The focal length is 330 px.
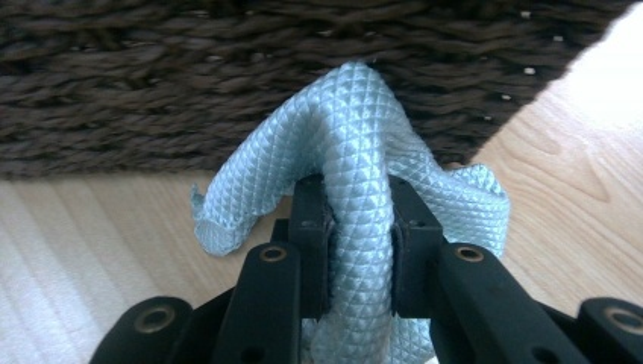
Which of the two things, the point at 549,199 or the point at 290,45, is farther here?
the point at 549,199

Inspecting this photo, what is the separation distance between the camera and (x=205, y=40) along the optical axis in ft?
0.227

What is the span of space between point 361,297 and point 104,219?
10.0 cm

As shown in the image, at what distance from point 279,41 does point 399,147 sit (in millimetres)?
38

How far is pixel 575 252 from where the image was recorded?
0.403ft

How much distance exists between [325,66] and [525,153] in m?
0.102

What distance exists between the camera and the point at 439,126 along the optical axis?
83mm

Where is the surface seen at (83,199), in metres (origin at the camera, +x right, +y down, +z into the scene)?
(-0.089, 0.007, 0.123)

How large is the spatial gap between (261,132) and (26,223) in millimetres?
104

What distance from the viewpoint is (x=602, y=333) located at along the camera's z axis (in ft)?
0.173

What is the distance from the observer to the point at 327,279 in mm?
78

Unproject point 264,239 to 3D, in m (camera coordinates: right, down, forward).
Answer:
(-0.017, 0.018, 0.100)

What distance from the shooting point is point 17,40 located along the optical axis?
67mm

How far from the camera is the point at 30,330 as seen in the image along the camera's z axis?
108mm

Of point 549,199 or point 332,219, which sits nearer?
point 332,219

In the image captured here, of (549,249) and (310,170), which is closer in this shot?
(310,170)

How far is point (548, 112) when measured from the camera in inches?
5.58
